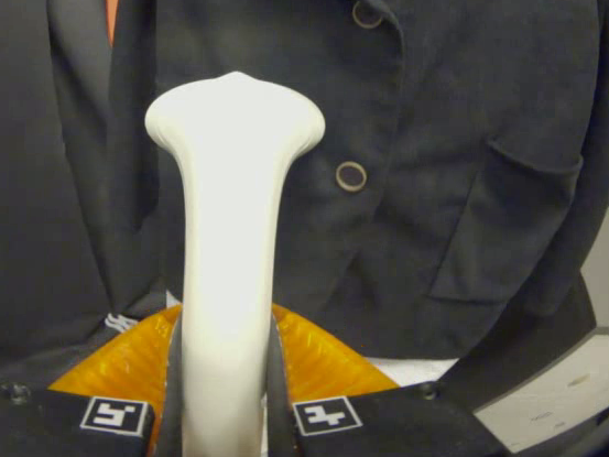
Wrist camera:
What's the camera depth reading for the spot at (116,42)? I need it in centimetres. Reply in plain English. The image puts the spot at (116,42) at a depth of 25.2 cm.
Estimate depth: the spot at (24,155). I need it in centimetres. Reply in plain English. From where the picture was taken, the spot at (24,155) is about 65.4 cm away.
In three-dimensional space, how far apart are the spot at (447,132) and the spot at (66,46)? I need it in centimetres. Reply in plain English. Going straight from the spot at (447,132) to the spot at (66,46) covers 83.9 cm.
Is the spot at (411,197) nearer to the point the photo was taken from than the spot at (66,46)? yes
Camera-wise, the spot at (86,254) or the spot at (447,132), which is closer? Reply in plain English. In this photo, of the spot at (86,254) and the spot at (447,132), the one closer to the camera is the spot at (447,132).
Distance of the spot at (127,395) from the lens? I need it in centimetres. Reply in plain English. Relative to the camera, the spot at (127,395) sits at a depth of 7.8 cm.
If I drew a straight line from the spot at (127,395) to the spot at (411,197), how long would it be? I need it in centimetres. Reply in plain English. As the crow flies, the spot at (127,395) to the spot at (411,197) is 22.8 cm.
